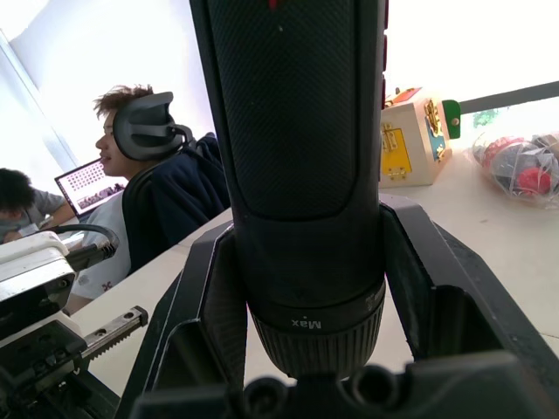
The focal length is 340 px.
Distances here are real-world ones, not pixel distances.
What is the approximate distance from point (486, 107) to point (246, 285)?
70.6cm

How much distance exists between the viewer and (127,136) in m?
1.073

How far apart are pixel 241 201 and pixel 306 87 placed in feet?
0.088

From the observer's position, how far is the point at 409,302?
0.068 m

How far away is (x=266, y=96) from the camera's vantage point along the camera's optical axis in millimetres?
61

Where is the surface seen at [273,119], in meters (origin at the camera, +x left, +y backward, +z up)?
(0.001, -0.062, 0.016)

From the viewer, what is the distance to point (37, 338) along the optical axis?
17.6cm

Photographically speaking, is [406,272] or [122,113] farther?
[122,113]

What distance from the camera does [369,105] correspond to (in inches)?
2.49

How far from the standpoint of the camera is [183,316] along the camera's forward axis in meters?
0.061

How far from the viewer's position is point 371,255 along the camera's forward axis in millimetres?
79

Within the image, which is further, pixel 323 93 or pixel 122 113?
pixel 122 113

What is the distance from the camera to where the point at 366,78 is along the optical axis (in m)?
0.061

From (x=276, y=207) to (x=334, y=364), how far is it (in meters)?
0.049

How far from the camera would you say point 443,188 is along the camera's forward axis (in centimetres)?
48.9

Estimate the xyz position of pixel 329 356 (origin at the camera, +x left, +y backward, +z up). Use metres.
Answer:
(-0.013, -0.088, -0.039)

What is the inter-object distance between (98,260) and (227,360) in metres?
0.161

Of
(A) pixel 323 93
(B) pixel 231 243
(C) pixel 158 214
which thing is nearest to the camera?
(A) pixel 323 93

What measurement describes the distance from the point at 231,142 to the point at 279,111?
0.038ft

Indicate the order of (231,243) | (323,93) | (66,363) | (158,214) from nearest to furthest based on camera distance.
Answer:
(323,93)
(231,243)
(66,363)
(158,214)

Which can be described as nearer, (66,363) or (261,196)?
(261,196)

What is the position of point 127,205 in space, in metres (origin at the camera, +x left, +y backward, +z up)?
(0.411, -0.914, 0.005)
